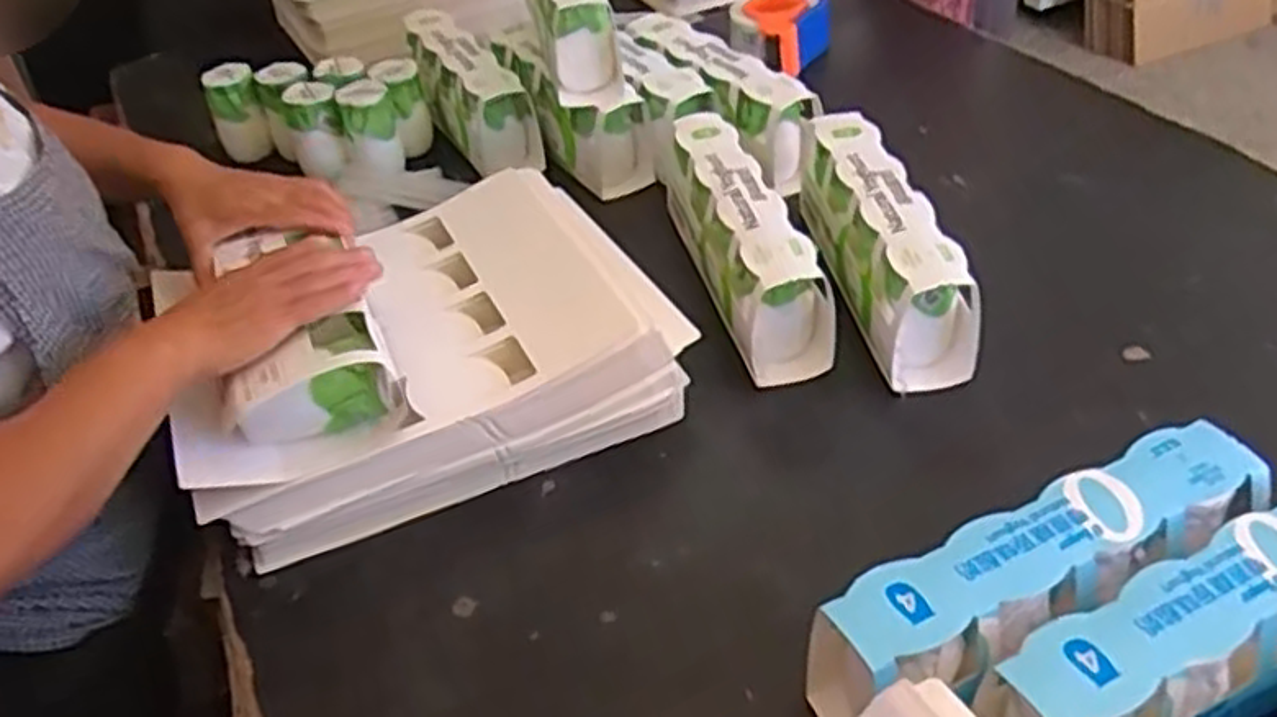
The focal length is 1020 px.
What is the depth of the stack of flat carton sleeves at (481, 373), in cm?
80.2
